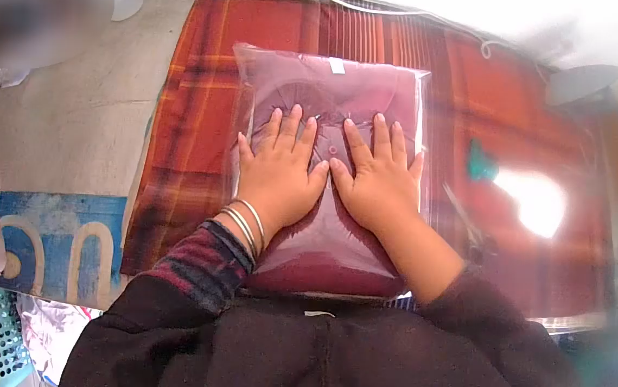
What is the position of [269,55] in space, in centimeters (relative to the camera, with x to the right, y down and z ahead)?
(-5.7, -20.3, 45.7)

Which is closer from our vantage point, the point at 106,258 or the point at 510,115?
the point at 106,258

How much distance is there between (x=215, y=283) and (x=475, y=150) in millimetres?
495

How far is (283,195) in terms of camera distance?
0.369m

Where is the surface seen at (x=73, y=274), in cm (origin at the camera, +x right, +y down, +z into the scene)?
(-39.2, 11.1, 43.9)

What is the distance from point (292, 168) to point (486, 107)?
445 millimetres

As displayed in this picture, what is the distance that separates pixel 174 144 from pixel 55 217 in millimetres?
253

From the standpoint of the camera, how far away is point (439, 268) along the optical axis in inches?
13.32

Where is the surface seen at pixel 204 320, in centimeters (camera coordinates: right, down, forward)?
(-10.2, 11.7, 29.1)

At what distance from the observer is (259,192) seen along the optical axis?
0.371 metres

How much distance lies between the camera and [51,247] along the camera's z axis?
0.446 m

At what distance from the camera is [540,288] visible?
0.506 metres

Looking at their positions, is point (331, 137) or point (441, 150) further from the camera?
point (441, 150)

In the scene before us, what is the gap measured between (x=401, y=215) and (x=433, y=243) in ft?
0.158

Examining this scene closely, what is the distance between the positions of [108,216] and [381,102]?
451 millimetres

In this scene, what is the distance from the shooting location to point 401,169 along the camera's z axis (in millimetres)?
411

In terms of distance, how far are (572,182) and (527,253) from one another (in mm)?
220

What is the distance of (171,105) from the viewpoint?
516 millimetres

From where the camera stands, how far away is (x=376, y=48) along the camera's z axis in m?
0.601

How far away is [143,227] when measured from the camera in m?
0.463
